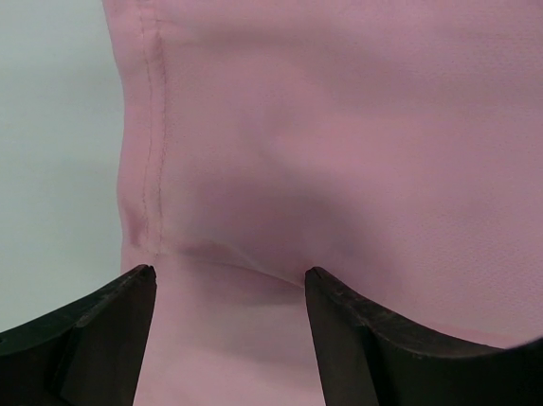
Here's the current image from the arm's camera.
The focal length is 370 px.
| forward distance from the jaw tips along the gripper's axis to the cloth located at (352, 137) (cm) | 3.2 |
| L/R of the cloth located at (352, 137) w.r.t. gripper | right |
